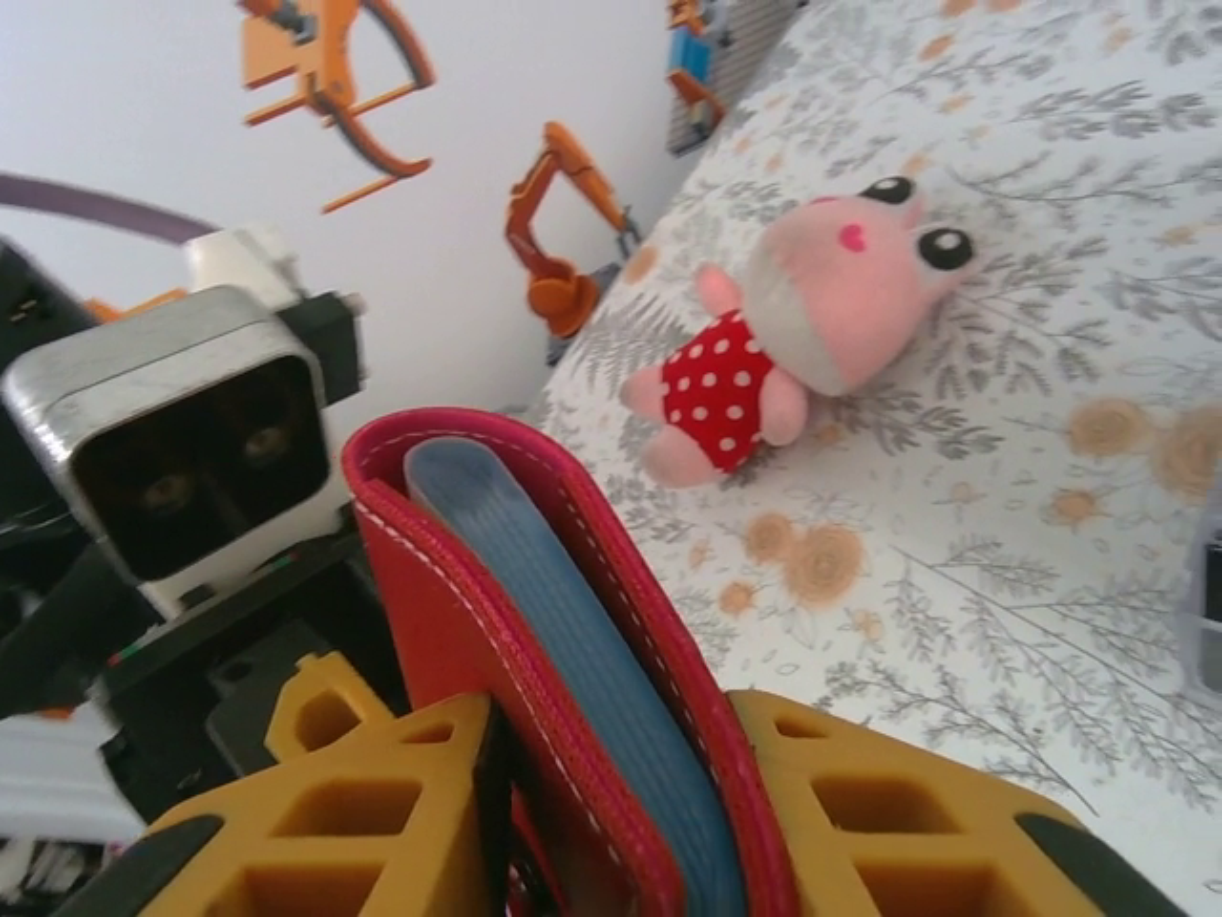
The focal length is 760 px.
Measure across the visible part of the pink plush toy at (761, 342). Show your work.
Physical size: about 18.4 cm
Opposite edges: (662, 423), (921, 214)
Size in pixels = sqrt((921 - 662)^2 + (423 - 214)^2) = 333 px
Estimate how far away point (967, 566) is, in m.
0.339
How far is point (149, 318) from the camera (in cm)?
12.7
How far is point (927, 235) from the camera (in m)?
0.381
